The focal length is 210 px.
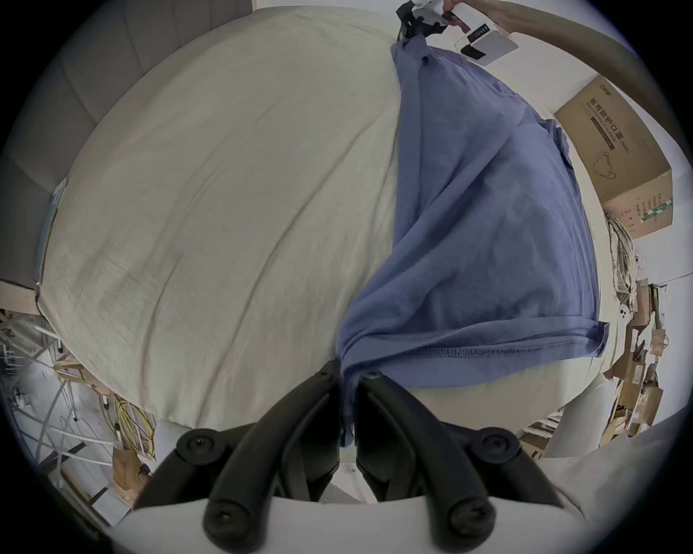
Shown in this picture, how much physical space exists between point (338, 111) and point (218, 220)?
13.5 cm

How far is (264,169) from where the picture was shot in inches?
4.85

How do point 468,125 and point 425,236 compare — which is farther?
point 468,125

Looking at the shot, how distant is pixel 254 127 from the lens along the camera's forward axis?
126 millimetres

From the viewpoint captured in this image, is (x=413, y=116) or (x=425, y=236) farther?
(x=413, y=116)

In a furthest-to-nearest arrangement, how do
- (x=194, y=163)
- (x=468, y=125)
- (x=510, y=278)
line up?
(x=468, y=125) → (x=510, y=278) → (x=194, y=163)

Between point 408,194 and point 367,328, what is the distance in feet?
0.334

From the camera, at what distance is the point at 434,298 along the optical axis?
0.448 feet

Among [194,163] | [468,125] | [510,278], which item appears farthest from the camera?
[468,125]

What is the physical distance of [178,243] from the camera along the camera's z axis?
0.106m

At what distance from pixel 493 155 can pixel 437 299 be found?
0.571 feet

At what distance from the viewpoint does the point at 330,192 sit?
133 mm

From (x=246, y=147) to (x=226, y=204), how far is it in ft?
0.165

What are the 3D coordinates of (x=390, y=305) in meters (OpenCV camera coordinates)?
(0.027, 0.017, 0.123)

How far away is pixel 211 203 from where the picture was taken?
11.3 cm

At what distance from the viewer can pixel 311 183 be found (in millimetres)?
129

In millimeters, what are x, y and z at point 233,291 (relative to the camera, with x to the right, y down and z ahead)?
(-68, 8, 112)

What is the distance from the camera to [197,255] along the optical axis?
0.109 meters

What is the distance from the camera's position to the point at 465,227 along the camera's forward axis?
0.140 metres

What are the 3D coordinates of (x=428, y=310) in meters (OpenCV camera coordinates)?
(0.058, 0.023, 0.136)

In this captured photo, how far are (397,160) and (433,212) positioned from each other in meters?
0.054

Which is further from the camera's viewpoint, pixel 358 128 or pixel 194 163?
pixel 358 128

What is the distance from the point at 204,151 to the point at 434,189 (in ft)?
0.605
